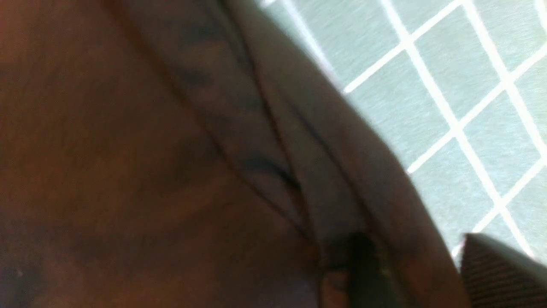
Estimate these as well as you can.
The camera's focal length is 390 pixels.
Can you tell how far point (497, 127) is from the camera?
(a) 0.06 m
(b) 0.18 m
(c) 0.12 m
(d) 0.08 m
b
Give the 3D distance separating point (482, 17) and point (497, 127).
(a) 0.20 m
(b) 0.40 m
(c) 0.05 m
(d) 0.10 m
c
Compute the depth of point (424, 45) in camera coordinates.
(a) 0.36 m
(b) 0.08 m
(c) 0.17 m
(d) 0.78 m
c
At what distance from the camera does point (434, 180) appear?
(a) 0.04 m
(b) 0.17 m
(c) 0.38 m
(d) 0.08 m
b
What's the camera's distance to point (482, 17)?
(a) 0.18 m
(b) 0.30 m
a
